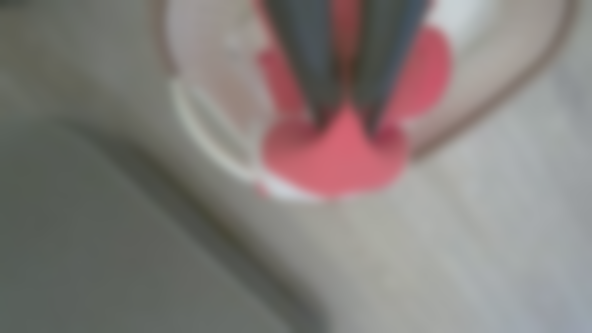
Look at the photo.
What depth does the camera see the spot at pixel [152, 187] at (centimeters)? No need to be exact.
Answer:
about 41 cm
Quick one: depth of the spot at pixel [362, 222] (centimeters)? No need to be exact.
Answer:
about 46 cm
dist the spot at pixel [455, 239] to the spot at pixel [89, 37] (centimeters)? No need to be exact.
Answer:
about 58 cm
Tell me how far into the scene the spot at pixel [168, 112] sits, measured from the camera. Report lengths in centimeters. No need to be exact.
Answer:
about 47 cm
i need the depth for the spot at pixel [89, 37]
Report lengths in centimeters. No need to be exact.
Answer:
about 46 cm
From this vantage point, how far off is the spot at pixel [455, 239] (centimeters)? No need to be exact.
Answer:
about 43 cm
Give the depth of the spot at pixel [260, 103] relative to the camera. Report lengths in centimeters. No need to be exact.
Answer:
about 35 cm
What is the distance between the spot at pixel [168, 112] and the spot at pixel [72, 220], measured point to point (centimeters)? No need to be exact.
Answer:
about 21 cm
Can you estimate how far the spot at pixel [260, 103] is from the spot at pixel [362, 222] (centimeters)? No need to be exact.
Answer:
about 23 cm
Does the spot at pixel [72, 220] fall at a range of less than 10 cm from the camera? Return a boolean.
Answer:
false
